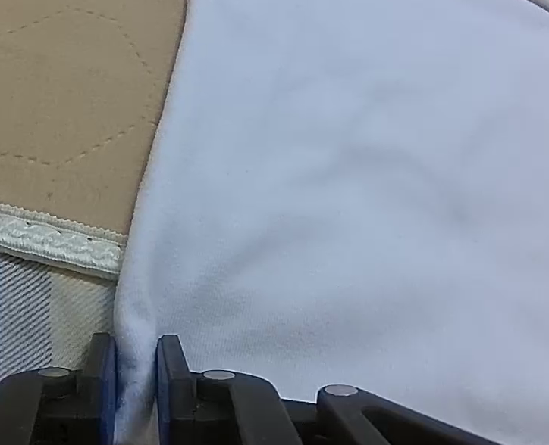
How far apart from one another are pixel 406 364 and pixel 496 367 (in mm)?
42

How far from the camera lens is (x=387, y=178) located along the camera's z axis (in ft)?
0.68

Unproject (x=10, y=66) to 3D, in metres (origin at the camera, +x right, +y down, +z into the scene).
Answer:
(-0.092, -0.056, 0.179)

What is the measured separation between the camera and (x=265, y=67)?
0.21 meters

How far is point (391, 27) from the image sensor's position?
25.3 centimetres

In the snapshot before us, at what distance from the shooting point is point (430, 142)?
22.7 centimetres

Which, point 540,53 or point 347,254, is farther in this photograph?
point 540,53

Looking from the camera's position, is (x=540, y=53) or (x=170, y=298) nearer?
(x=170, y=298)

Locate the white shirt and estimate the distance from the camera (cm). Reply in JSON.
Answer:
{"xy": [385, 162], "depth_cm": 21.0}

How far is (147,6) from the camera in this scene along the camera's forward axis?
8.62 inches

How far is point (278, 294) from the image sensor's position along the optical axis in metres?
0.17

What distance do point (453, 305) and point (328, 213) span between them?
0.06 meters

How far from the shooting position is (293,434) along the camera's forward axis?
0.09 metres

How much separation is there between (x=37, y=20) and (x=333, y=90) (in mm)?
119

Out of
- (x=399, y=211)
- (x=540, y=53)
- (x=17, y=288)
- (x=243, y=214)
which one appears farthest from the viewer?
(x=540, y=53)

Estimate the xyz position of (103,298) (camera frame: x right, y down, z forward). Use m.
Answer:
(-0.047, 0.022, 0.152)

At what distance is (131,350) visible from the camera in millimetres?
138

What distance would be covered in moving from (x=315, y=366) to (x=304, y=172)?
0.07 m
